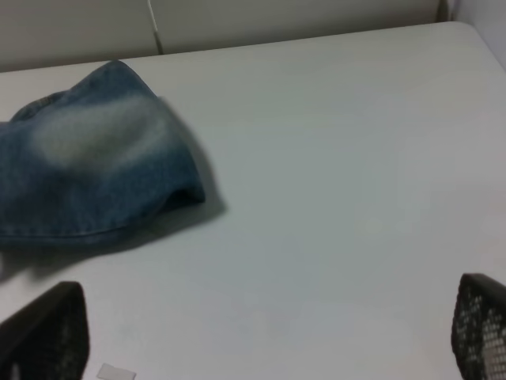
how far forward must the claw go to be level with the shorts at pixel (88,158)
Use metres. 0.363 metres
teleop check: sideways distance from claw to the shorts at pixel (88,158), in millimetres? left: 168 millimetres
